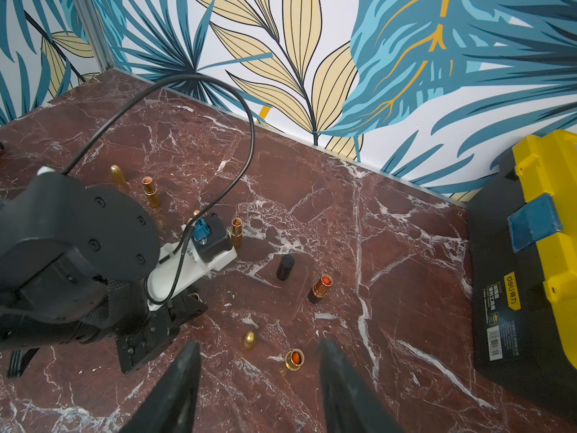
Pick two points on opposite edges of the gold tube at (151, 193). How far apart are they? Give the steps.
Real span ≈ 5.5 cm
Edge pixels: (146, 176), (156, 207)
Apparent span = √((156 − 146)² + (207 − 176)²) = 33 px
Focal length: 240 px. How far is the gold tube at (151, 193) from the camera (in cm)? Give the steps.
Distance = focal length × real span ÷ apparent span = 240 × 5.5 ÷ 33 = 40.0 cm
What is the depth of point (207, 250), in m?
0.221
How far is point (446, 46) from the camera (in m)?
0.399
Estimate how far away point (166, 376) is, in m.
0.075
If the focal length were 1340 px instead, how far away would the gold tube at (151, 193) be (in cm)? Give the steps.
Distance = focal length × real span ÷ apparent span = 1340 × 5.5 ÷ 33 = 223.3 cm
